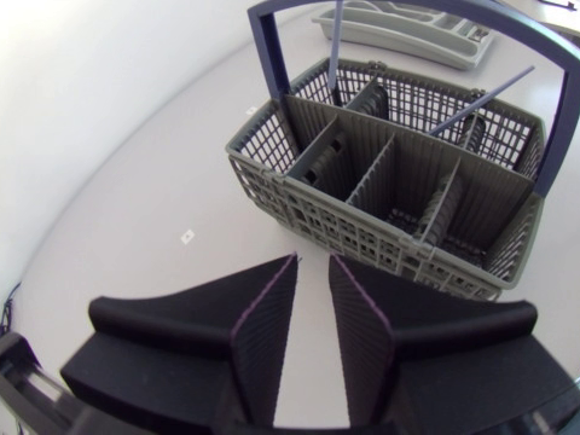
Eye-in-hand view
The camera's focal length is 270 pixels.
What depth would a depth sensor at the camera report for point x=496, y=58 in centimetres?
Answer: 34.6
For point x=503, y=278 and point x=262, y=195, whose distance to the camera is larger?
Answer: point x=262, y=195
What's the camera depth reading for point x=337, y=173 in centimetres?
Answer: 22.1
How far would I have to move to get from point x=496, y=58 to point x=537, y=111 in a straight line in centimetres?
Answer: 16.7
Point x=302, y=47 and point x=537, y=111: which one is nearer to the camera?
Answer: point x=537, y=111
